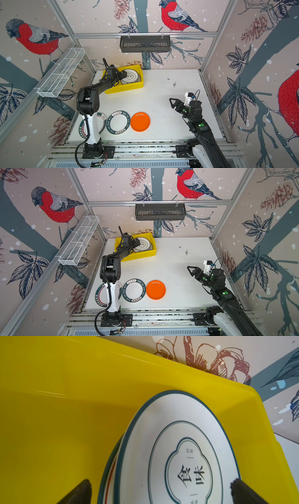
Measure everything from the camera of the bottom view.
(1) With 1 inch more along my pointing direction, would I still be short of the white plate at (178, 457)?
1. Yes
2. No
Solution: 1
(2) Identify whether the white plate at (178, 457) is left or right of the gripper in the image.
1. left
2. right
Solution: 2
